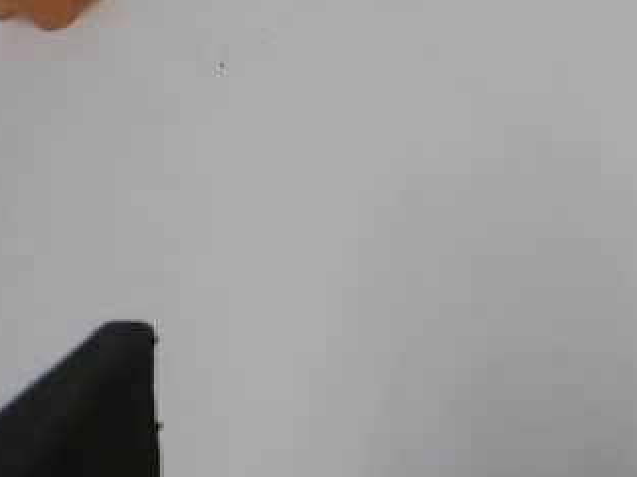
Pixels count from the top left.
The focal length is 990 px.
What's the distance from my viewpoint to the surface at (429, 148)?
Answer:
0.431m
Tell me how far into the scene the surface at (419, 25) sits, measured from the camera.
Answer:
0.472m
Distance from the surface at (278, 397) to the surface at (344, 33)?
Answer:
0.187m
The surface at (278, 397) closer than the surface at (629, 9)?
Answer:
yes
The surface at (417, 17) is how far from the camera?
Answer:
0.475m
Estimate how far from the lens the surface at (615, 120) is.
Answer:
0.429m
What's the z-distance of the surface at (344, 33) from the camera?
Answer:
0.473m
